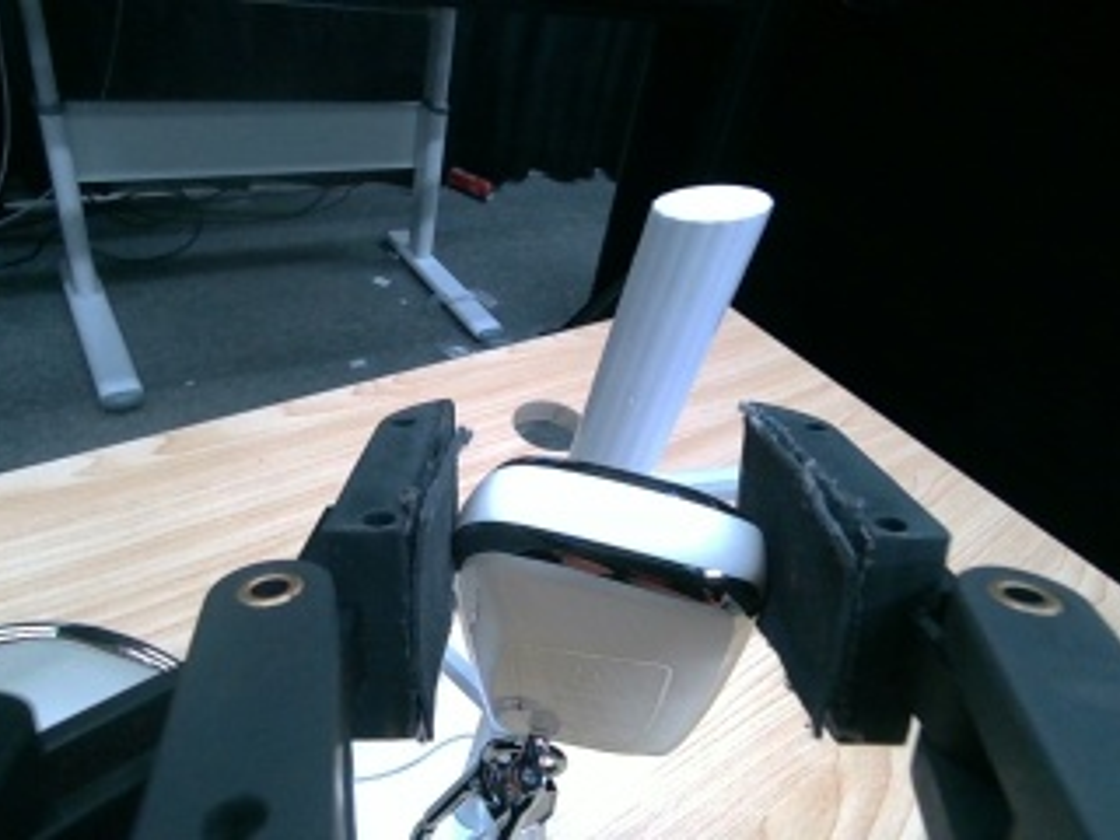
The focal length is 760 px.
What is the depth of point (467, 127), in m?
2.283
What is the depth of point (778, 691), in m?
0.371
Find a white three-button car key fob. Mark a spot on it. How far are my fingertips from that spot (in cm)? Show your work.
Where the fingertips would meet: at (590, 470), depth ≈ 11.4 cm
White three-button car key fob: at (610, 561), depth ≈ 8.8 cm
Forward = object depth − fingertip depth = 8.8 − 11.4 = -2.6 cm
Right of the fingertips ≈ 0.0 cm
Down from the fingertips ≈ 0.9 cm
Total distance = √(forward² + right² + down²) = √((-2.6)² + 0.0² + 0.9²) = 2.8 cm
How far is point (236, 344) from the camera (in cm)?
150.5
